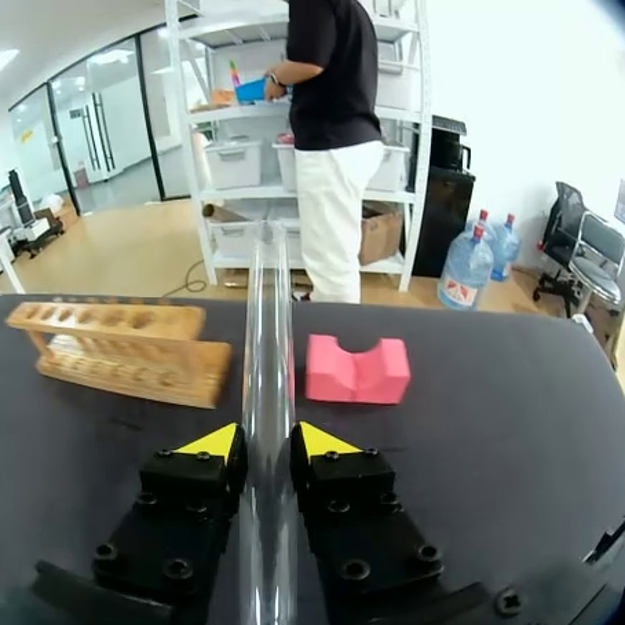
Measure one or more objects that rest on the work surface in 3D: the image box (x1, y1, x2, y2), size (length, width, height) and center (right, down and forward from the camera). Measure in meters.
1. pink foam block: [307, 336, 410, 405], [0.082, 0.039, 0.040], [0.038, 0.053, 0.241] m

